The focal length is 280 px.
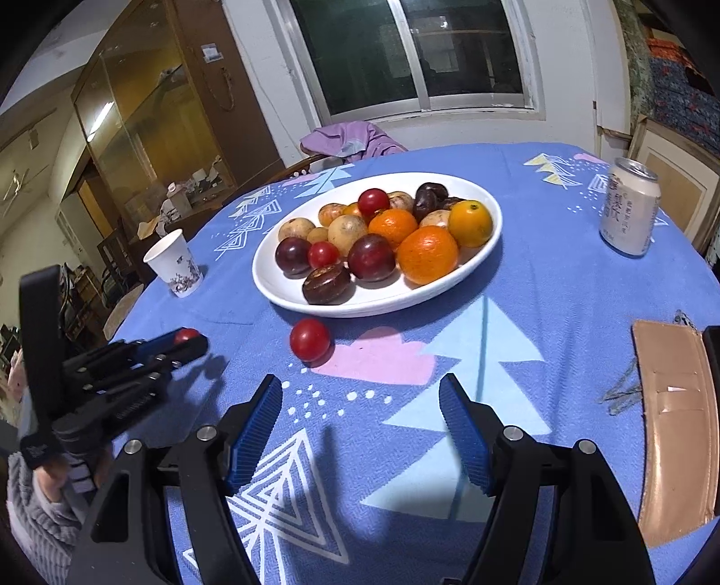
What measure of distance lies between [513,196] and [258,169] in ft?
4.077

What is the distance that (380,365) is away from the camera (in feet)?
0.615

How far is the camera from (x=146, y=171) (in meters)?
1.272

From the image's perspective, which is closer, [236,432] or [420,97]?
[236,432]

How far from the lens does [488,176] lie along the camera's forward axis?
0.351 metres

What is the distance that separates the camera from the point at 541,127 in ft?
2.854

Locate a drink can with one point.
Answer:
(630, 212)

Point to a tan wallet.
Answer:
(675, 423)

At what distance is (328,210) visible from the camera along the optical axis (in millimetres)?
304

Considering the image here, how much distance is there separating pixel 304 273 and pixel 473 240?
0.531 ft

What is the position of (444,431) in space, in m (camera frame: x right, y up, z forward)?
(0.047, -0.071, 0.143)

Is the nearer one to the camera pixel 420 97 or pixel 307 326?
pixel 307 326

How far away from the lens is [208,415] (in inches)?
7.55

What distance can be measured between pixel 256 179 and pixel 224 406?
1235 millimetres

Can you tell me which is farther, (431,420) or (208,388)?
(208,388)

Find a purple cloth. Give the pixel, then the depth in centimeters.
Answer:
(351, 140), 94.2 centimeters

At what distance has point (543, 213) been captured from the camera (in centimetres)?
25.9

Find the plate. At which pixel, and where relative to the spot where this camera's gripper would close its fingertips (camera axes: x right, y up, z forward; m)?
(360, 306), offset (-0.002, 0.037, 0.050)

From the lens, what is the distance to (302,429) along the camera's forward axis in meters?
0.167

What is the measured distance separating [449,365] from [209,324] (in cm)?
25.2

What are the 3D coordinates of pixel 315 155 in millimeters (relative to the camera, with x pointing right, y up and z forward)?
(-196, 644, 1043)
